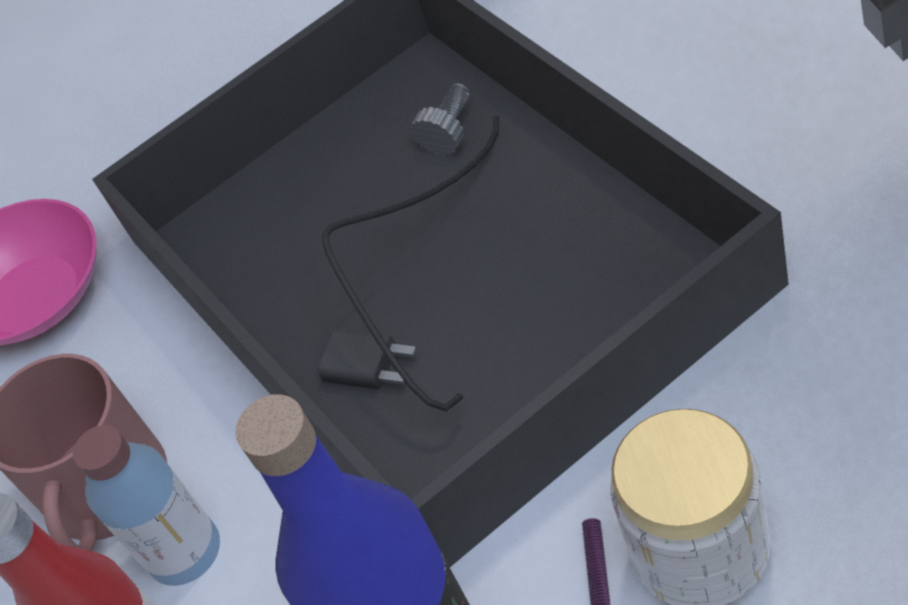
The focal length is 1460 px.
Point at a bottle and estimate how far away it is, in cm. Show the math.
Location: (146, 507)
Opposite edges: (110, 531), (176, 476)
Span in the image = sqrt((176 - 110)**2 + (531 - 476)**2) = 86 px
True span ~ 5.0 cm
Distance from the camera = focal length * true span / span in the image = 1460 * 5.0 / 86 = 84.9 cm
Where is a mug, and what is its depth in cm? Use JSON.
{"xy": [51, 432], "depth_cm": 99.8}
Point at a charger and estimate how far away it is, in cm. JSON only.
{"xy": [359, 359], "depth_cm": 98.1}
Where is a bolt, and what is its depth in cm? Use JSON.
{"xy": [596, 561], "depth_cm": 85.6}
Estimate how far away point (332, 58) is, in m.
1.14
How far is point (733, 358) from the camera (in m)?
0.93
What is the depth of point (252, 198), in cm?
112.3
